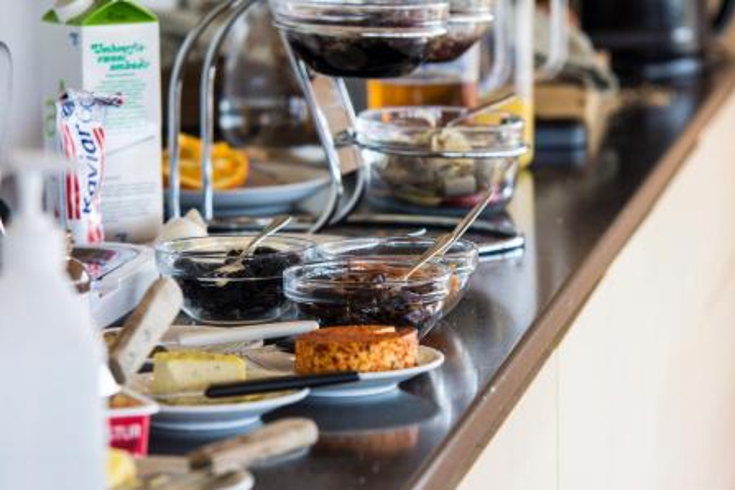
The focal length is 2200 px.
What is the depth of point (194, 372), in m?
1.383
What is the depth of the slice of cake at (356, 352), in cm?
145.0
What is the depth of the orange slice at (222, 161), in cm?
222.5
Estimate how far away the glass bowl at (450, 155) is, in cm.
213.0
